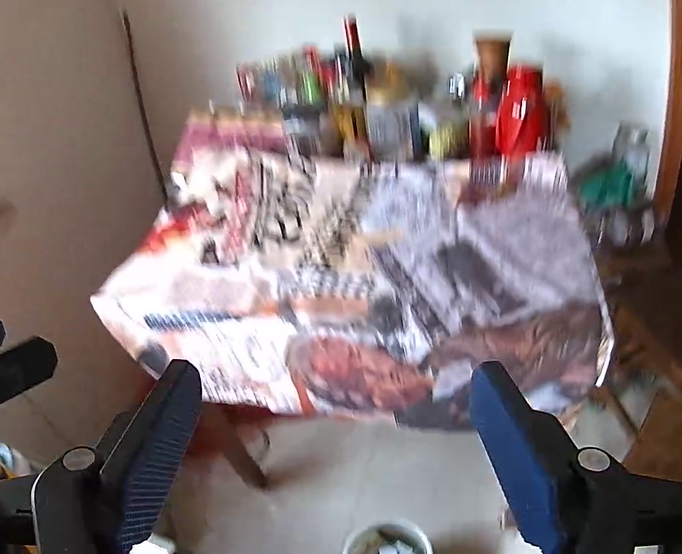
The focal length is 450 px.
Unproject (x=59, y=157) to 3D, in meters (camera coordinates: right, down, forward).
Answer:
(-0.745, -0.310, 0.992)

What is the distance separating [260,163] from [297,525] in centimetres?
88.3

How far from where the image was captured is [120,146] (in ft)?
3.957

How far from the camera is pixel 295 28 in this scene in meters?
1.033

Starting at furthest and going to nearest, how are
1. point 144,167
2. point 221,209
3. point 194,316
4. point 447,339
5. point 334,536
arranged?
point 144,167
point 334,536
point 221,209
point 194,316
point 447,339

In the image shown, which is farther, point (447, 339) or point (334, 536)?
point (334, 536)

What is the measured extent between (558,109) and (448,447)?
903 mm

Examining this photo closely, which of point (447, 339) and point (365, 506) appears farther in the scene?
point (365, 506)

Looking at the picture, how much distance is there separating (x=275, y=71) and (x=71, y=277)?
0.789m

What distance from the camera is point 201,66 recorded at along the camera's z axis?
1.160 m

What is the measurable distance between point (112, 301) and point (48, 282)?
0.490 metres

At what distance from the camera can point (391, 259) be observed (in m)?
0.633

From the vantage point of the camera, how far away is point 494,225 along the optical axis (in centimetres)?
65.1

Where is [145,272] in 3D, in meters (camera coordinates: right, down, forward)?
(-0.335, -0.005, 0.723)

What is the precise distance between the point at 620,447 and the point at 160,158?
1.673 metres

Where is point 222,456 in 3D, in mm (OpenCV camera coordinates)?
(-346, 533, 1223)

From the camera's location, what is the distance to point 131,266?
29.32 inches

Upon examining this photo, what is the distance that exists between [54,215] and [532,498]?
1.225 metres

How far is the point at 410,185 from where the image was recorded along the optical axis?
79.2 centimetres

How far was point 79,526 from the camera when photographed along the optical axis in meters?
0.061

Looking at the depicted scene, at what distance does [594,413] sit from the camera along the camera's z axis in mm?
1100

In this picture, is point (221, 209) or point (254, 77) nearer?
point (221, 209)

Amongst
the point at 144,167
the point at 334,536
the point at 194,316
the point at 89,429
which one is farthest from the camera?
the point at 144,167
